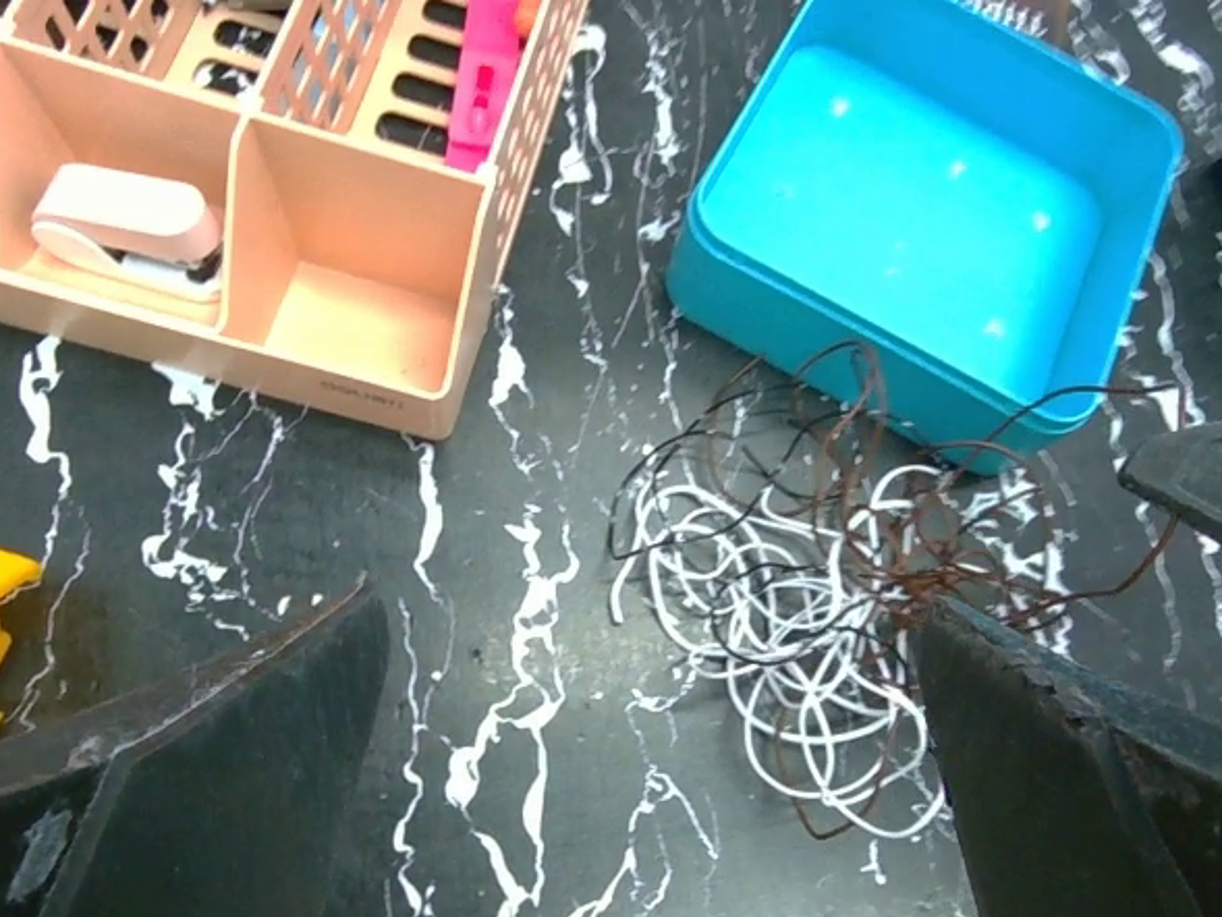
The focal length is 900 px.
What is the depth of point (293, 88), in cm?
32.1
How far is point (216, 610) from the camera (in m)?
0.328
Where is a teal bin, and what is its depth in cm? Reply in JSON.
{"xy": [936, 187], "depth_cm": 44.6}
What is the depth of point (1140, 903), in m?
0.081
